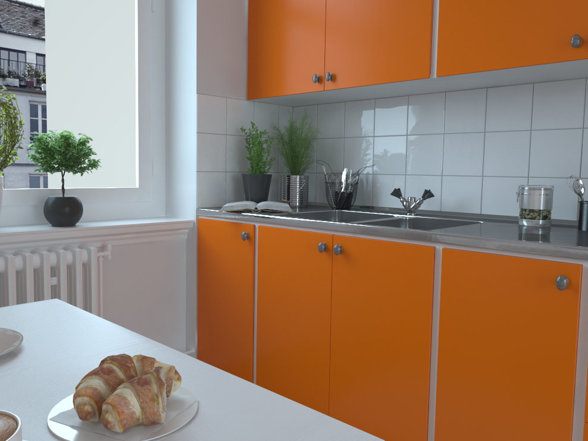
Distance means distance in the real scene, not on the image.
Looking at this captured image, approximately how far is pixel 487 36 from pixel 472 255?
799 mm

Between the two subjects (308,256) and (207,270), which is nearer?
(308,256)

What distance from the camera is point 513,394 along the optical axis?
5.14ft

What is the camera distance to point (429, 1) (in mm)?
2005

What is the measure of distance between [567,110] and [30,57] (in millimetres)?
2166

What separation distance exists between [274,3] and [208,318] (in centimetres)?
156

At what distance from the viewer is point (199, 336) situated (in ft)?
8.52

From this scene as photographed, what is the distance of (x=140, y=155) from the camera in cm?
258

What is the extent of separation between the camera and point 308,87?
2.44 meters

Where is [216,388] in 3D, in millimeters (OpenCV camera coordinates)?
(-100, 217, 687)

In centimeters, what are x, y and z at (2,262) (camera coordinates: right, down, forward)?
(-107, 16, 192)

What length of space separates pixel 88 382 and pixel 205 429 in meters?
0.14

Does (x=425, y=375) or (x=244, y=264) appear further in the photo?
(x=244, y=264)

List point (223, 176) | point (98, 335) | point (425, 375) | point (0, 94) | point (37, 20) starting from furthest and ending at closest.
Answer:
point (223, 176)
point (37, 20)
point (0, 94)
point (425, 375)
point (98, 335)

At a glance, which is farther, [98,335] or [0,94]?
[0,94]

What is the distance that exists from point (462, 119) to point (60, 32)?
5.88ft

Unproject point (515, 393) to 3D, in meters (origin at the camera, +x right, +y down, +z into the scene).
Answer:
(0.64, 0.50, 1.56)

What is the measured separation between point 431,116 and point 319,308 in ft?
3.39

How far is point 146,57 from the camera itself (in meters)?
2.57

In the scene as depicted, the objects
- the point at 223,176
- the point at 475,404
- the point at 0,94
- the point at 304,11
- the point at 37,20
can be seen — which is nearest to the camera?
the point at 475,404

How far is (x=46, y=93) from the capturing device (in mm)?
2246

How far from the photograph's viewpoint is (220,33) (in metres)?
2.59

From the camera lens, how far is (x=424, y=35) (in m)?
2.03
